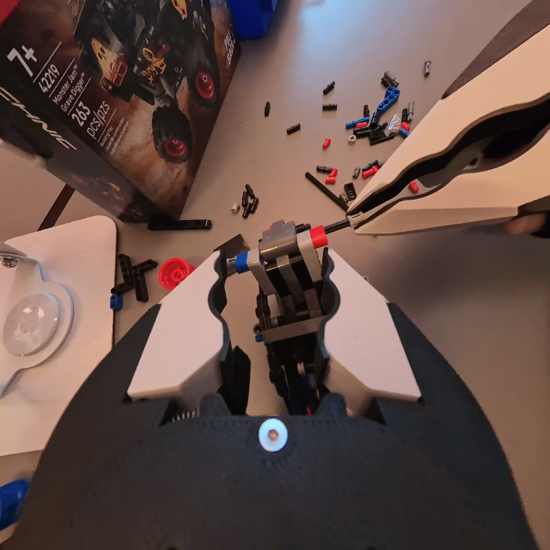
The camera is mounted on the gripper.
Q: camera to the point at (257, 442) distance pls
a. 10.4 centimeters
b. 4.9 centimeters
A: b
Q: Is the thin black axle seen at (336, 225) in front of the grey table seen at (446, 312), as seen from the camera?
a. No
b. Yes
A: b
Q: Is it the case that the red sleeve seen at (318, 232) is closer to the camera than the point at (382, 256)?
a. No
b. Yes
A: b
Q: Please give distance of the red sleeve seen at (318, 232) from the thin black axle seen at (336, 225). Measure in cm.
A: 1.5 centimeters.
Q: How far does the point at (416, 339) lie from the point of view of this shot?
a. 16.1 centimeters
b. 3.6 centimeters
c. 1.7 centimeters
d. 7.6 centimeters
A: d
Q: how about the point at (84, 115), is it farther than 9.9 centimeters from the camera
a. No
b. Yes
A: b
